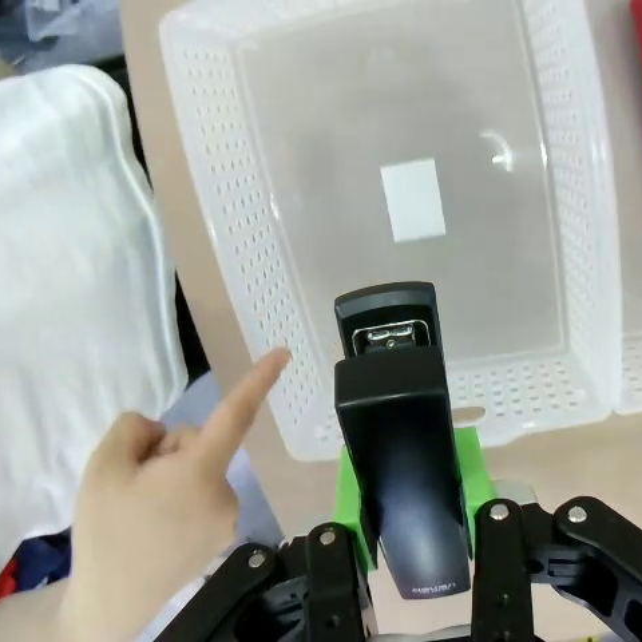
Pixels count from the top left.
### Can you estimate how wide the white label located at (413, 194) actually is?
About 3.5 centimetres.

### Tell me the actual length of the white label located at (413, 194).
About 5.0 centimetres.

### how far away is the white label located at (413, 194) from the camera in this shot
About 30.3 centimetres.

